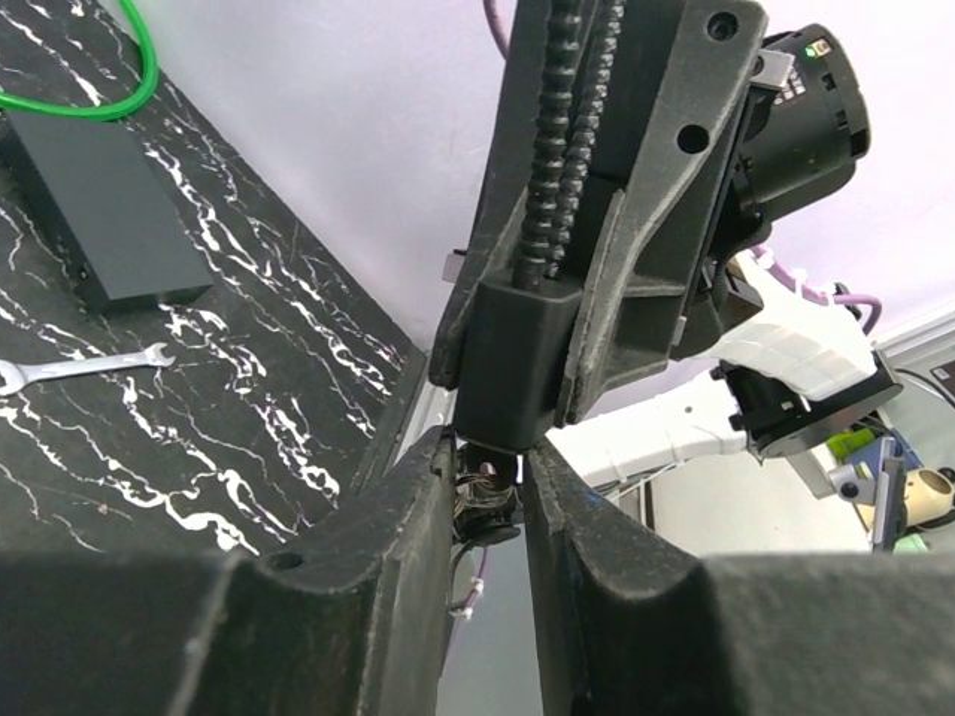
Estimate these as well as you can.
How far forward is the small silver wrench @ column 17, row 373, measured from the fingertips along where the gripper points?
17.4 cm.
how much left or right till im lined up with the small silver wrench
30.3 cm left.
